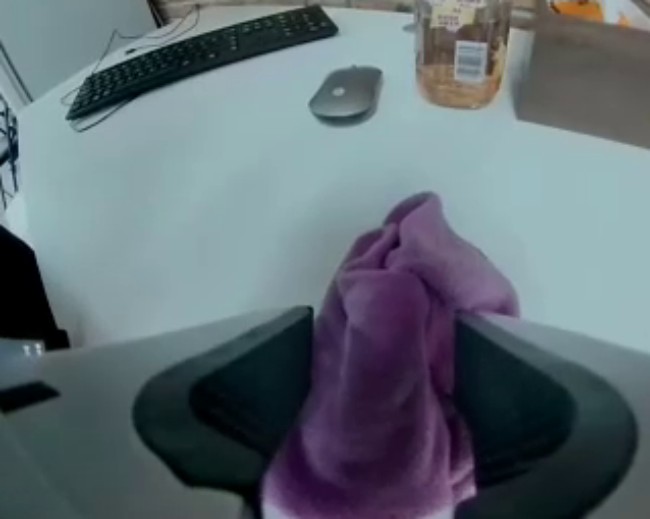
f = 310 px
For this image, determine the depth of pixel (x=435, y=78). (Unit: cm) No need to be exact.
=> roughly 21 cm
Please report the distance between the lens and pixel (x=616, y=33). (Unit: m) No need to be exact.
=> roughly 0.11 m
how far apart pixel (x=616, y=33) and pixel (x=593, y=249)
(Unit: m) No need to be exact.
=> roughly 0.15 m
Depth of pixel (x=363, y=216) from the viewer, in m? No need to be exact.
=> roughly 0.20 m
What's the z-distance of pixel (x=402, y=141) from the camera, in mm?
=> roughly 227 mm
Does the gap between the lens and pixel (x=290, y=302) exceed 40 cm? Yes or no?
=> no
